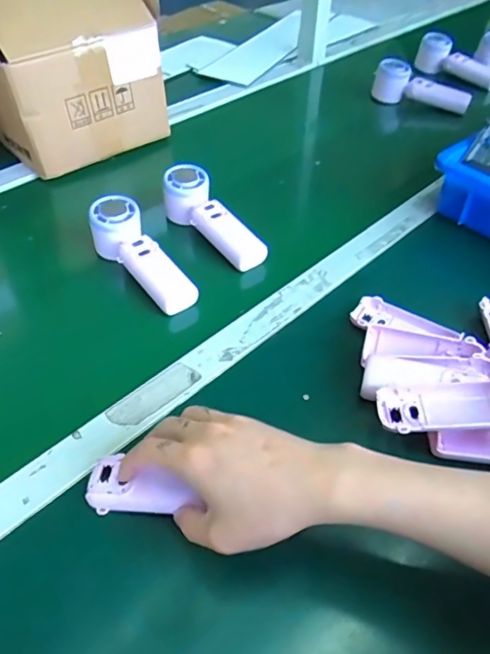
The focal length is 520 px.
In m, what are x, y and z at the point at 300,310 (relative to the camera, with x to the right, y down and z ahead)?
(0.059, -0.017, 0.550)

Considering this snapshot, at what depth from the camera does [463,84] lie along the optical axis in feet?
3.194

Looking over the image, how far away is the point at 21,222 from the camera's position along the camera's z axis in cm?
72.6

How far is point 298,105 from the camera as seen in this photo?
3.552 ft

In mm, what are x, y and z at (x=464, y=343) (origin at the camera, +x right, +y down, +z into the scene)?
(202, 15, 476)

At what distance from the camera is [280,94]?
1.064 meters

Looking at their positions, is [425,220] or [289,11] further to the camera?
[289,11]

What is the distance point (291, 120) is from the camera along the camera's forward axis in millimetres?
1100

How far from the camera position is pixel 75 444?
43.2 cm

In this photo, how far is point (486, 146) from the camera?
0.641 m

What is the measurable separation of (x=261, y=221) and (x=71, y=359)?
20.33 inches

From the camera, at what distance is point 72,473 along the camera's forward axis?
41.3 cm

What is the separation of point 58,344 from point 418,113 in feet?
2.454

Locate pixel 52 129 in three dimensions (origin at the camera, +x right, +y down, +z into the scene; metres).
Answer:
(-0.252, -0.258, 0.679)

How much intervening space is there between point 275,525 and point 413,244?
45.3 centimetres

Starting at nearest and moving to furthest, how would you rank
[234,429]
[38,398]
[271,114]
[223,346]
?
[234,429], [223,346], [38,398], [271,114]

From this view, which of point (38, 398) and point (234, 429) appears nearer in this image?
point (234, 429)

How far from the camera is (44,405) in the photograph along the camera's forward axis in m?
0.938

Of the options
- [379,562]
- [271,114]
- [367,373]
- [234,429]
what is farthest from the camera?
[271,114]

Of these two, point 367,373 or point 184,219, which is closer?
point 367,373

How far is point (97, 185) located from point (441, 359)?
0.557m

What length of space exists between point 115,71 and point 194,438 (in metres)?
0.554

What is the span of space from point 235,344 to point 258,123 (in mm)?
724
